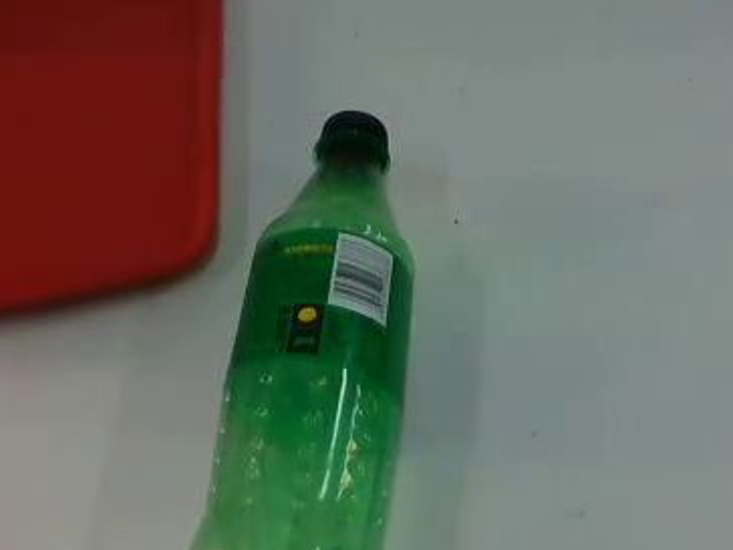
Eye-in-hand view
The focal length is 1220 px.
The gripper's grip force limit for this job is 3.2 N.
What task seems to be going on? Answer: Picking up a bottle
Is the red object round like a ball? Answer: No, the red object looks flat with a rounded corner.
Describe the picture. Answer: A green plastic bottle with a dark cap lies on a pale surface, with part of a flat red object at the upper left.
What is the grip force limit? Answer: The grip force limit is 3.2 N.
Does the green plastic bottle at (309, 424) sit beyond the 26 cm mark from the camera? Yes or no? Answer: Yes.
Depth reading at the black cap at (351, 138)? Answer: Seen from the camera, the black cap at (351, 138) lies at a depth of 50.7 cm.
